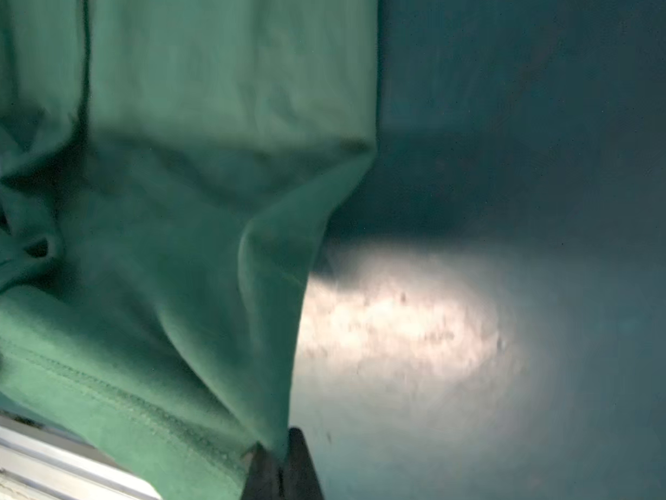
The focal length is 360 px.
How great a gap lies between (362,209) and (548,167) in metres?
0.070

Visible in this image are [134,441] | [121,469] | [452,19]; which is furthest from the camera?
[121,469]

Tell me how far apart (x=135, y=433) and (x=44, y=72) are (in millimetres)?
185

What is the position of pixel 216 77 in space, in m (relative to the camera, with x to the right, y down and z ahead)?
(-0.053, -0.072, 0.157)

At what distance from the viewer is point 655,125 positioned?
0.148 metres

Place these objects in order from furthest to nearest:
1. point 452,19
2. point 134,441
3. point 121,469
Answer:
point 121,469, point 452,19, point 134,441

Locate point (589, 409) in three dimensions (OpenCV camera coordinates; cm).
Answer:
(10.3, 6.2, 17.1)

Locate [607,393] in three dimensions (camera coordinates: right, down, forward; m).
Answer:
(0.107, 0.055, 0.169)

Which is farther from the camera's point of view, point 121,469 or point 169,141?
point 121,469

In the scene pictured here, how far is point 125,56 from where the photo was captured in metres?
0.162

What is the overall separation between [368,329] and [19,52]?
0.231 m

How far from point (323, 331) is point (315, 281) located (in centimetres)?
2.4

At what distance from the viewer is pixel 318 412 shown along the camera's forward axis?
0.636 ft

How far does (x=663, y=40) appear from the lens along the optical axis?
0.143 metres

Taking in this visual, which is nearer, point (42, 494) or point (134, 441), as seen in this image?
point (134, 441)

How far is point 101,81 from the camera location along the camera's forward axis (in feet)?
0.548

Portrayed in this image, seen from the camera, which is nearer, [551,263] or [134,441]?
[134,441]

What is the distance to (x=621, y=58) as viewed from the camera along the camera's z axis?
145 millimetres

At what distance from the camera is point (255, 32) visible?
0.495ft

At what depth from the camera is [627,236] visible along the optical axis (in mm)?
156

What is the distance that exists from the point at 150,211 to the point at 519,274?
167 mm

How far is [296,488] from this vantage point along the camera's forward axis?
0.072 metres

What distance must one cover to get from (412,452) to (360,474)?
3.1cm
